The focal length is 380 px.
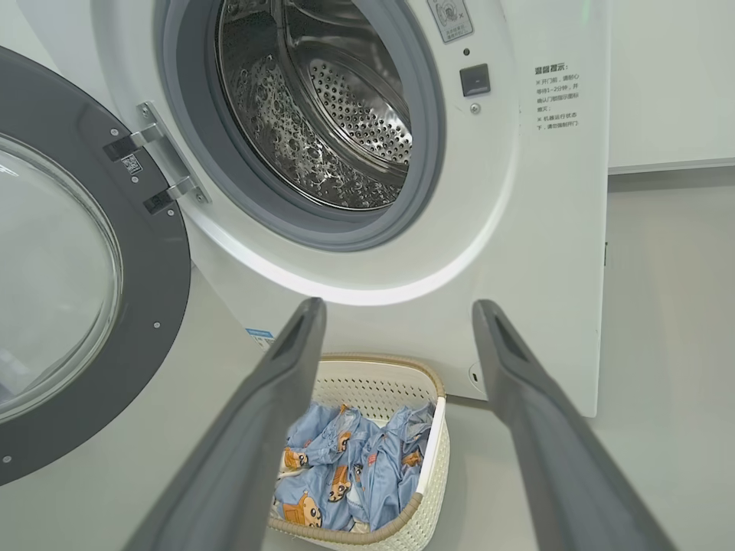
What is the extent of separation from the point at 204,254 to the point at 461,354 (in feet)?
1.277

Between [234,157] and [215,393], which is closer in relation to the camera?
[234,157]

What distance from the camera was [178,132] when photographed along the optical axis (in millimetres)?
438

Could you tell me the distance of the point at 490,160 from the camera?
0.315m

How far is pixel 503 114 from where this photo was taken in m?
0.284

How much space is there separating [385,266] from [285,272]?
157mm

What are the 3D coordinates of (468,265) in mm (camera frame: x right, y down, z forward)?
(101, -10, 379)

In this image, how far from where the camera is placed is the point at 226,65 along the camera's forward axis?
45.4 cm

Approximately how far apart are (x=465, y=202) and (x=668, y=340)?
17.31 inches

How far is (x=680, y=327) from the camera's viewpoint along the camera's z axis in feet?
1.804

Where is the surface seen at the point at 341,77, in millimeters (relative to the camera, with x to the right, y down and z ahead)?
(-47, -353, 666)

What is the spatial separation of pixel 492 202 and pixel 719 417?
417 millimetres

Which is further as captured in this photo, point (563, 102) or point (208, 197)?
point (208, 197)

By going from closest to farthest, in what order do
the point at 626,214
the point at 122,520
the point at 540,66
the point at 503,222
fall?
1. the point at 540,66
2. the point at 503,222
3. the point at 122,520
4. the point at 626,214

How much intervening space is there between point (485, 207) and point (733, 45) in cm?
69.1

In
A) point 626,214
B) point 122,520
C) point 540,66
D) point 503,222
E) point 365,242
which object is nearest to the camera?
point 540,66

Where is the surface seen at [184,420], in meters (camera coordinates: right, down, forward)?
(-0.350, 0.276, 0.726)

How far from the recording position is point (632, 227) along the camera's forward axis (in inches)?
30.16

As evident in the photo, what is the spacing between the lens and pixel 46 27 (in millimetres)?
390

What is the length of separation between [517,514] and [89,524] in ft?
2.212

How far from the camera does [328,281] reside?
51.3 centimetres

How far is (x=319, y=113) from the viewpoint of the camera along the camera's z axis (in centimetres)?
69.8

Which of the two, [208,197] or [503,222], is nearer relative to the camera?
[503,222]
